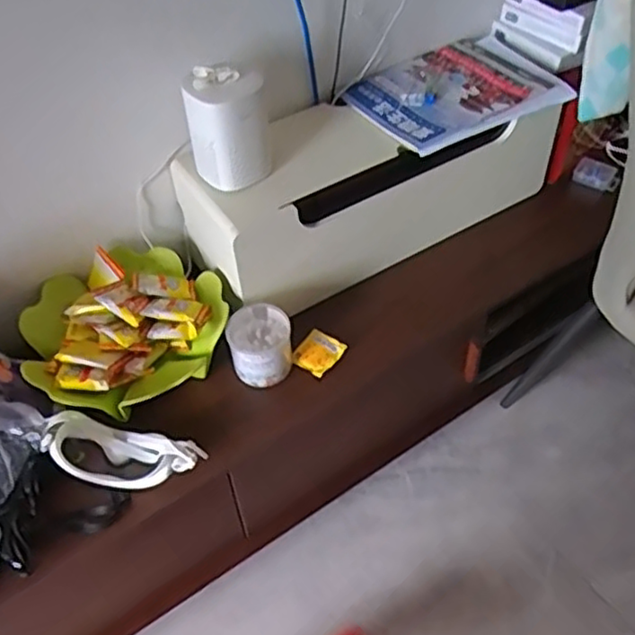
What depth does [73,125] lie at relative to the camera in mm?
892

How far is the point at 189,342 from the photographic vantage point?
974 millimetres

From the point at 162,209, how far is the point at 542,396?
34.57 inches

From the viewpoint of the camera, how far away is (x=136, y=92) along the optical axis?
93.7 centimetres

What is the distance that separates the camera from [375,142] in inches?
40.52

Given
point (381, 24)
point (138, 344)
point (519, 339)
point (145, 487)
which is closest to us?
point (145, 487)

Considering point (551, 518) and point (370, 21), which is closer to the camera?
point (370, 21)

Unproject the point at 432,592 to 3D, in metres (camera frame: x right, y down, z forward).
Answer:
(0.195, 0.465, 1.161)

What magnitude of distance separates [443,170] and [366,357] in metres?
0.318

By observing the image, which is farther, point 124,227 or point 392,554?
point 392,554

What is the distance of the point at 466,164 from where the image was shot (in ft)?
3.590

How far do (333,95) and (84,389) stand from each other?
593mm

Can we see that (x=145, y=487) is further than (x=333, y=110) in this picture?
No

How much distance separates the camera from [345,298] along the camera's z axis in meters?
1.102

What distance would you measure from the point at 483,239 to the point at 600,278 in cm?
22.1

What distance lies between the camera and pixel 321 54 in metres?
1.047

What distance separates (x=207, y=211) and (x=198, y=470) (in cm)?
38.9

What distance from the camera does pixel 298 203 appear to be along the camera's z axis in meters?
0.964

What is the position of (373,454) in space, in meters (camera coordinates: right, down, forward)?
(0.095, 0.234, 1.167)

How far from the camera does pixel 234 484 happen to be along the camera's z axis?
3.165 feet

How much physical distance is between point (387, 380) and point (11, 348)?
648 mm

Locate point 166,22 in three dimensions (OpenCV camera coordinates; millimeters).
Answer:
(-199, -389, 902)

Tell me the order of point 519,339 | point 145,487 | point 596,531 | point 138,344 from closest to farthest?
1. point 145,487
2. point 138,344
3. point 596,531
4. point 519,339
